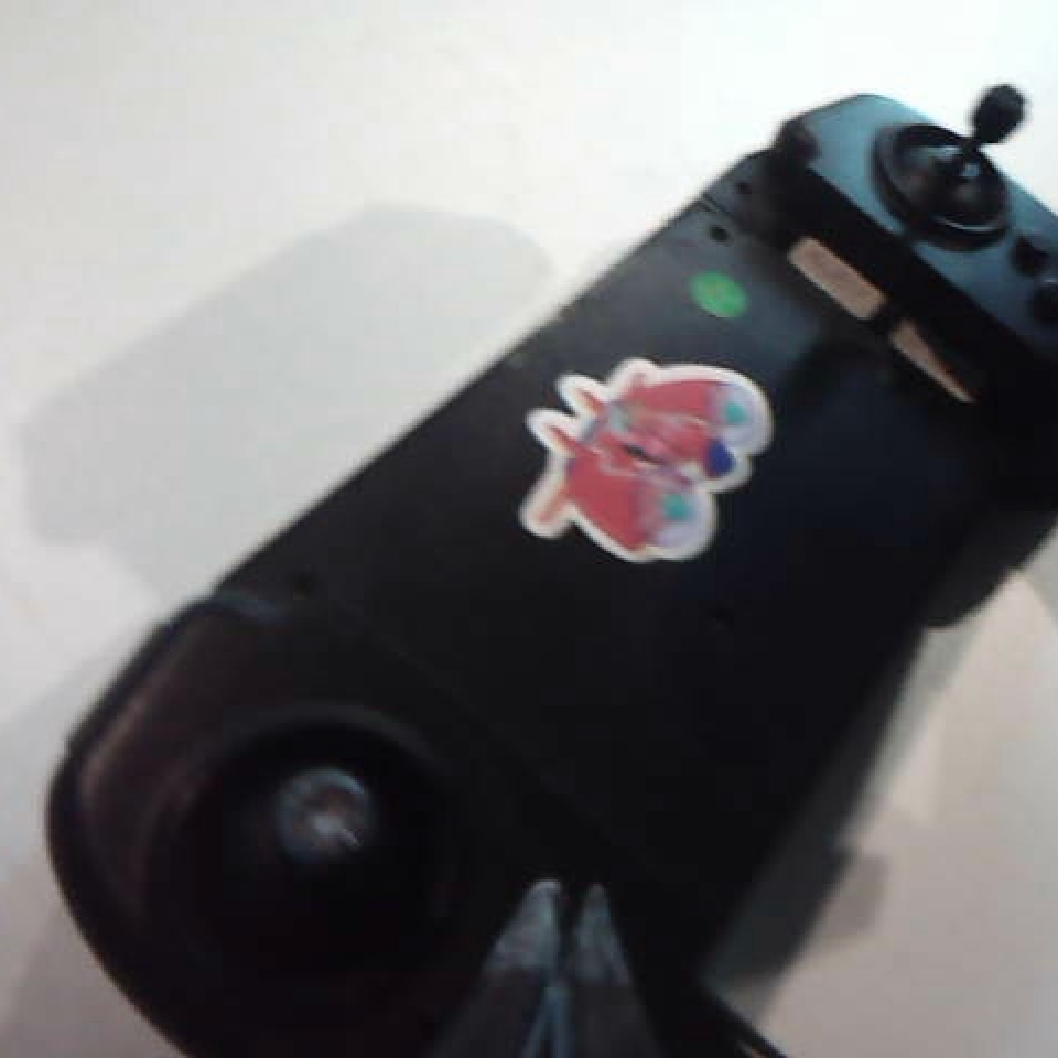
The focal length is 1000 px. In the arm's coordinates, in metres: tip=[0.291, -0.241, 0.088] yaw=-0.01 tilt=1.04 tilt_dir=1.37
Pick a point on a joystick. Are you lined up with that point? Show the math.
Joystick: pixel (318, 816)
Going straight down, the gripper lands at: (462, 984)
Error right in the image ≈ -0.023 m
Error up in the image ≈ 0.013 m
Image right, in the arm's axes = (cos(yaw), sin(yaw)) = (cos(-0.01), sin(-0.01)) = (1.000, -0.010)
Image up, in the arm's axes = (-sin(yaw), cos(yaw)) = (0.010, 1.000)
Move = error right * image right + error up * image up = -0.023 * (1.000, -0.010) + 0.013 * (0.010, 1.000) = (-0.023, 0.013) m
Goal = tip + move = (0.291, -0.241) + (-0.023, 0.013) = (0.268, -0.228) m
Distance to move = sqrt((-0.023)^2 + 0.013^2) = 0.026 m
Lined up (within 0.02 m)? 0.026 >= 0.02, so no
